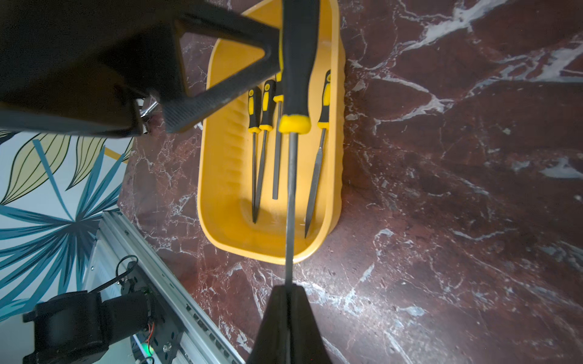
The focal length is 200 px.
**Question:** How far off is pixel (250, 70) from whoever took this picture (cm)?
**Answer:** Depth: 11 centimetres.

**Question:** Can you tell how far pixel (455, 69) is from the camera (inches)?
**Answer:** The camera is 7 inches from pixel (455, 69).

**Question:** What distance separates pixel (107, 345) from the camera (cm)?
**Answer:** Maybe 29 centimetres.

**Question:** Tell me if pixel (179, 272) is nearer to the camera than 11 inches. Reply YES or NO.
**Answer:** NO

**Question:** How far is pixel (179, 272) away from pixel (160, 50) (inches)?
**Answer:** Estimated: 14 inches.

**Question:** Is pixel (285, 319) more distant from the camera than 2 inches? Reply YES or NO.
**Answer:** YES

